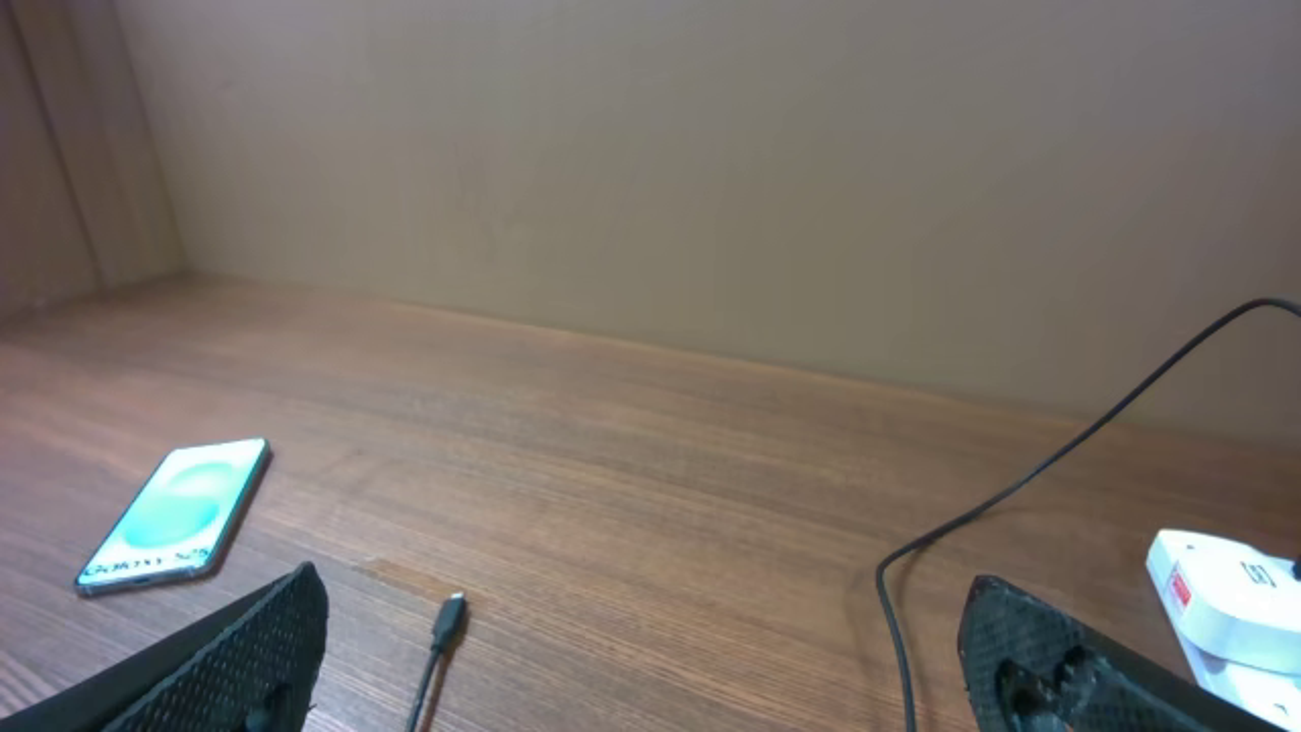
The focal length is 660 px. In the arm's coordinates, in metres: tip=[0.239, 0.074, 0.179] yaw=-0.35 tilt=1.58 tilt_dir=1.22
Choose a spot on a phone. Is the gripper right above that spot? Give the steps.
Phone: pixel (165, 545)
Where the gripper would land: below the image
Gap right in the image ≈ -0.279 m
Gap up in the image ≈ 0.231 m
Image right, in the arm's axes = (cos(yaw), sin(yaw)) = (cos(-0.35), sin(-0.35)) = (0.939, -0.343)
Image up, in the arm's axes = (-sin(yaw), cos(yaw)) = (0.343, 0.939)
Move = gap right * image right + gap up * image up = -0.279 * (0.939, -0.343) + 0.231 * (0.343, 0.939) = (-0.183, 0.313) m
Target = tip + move = (0.239, 0.074) + (-0.183, 0.313) = (0.056, 0.387) m
Length of the move = sqrt((-0.183)^2 + 0.313^2) = 0.363 m
Lined up (within 0.02 m)? 0.363 >= 0.02, so no
